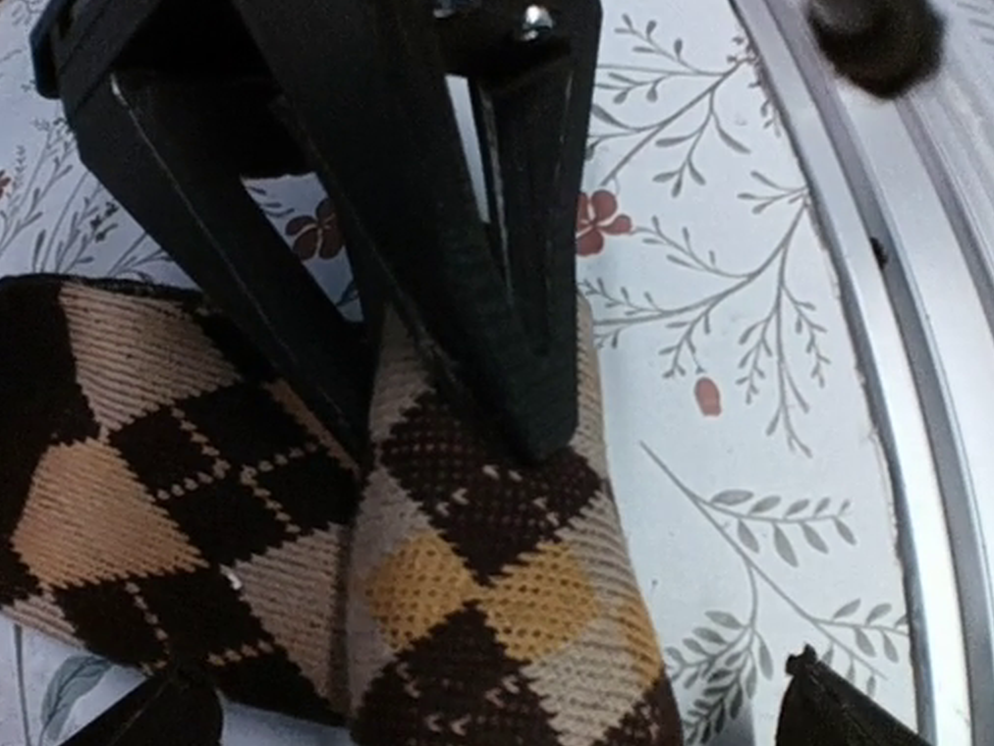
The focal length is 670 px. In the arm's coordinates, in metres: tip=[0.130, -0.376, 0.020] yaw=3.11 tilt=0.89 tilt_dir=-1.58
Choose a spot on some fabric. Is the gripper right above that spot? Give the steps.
Fabric: pixel (116, 476)
Going straight down, the gripper lands at: (495, 706)
Gap right in the image ≈ -0.074 m
Gap up in the image ≈ 0.038 m
Image right, in the arm's axes = (cos(yaw), sin(yaw)) = (cos(3.11), sin(3.11)) = (-1.000, 0.032)
Image up, in the arm's axes = (-sin(yaw), cos(yaw)) = (-0.032, -1.000)
Move = gap right * image right + gap up * image up = -0.074 * (-1.000, 0.032) + 0.038 * (-0.032, -1.000) = (0.073, -0.040) m
Target = tip + move = (0.130, -0.376) + (0.073, -0.040) = (0.203, -0.416) m
Length of the move = sqrt(0.073^2 + (-0.040)^2) = 0.083 m
Lined up (within 0.02 m)? 0.083 >= 0.02, so no
